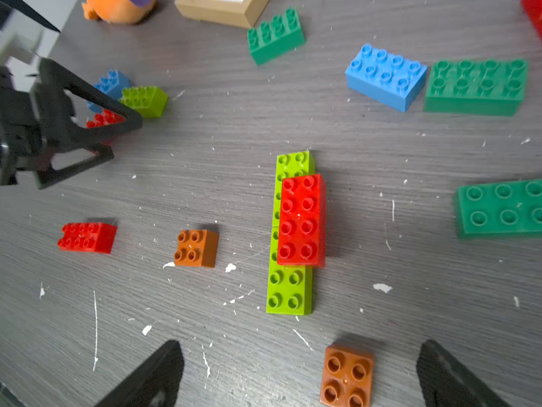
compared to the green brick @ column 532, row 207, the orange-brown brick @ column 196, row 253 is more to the left in this shot.
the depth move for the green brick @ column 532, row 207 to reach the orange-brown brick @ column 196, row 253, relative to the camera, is farther
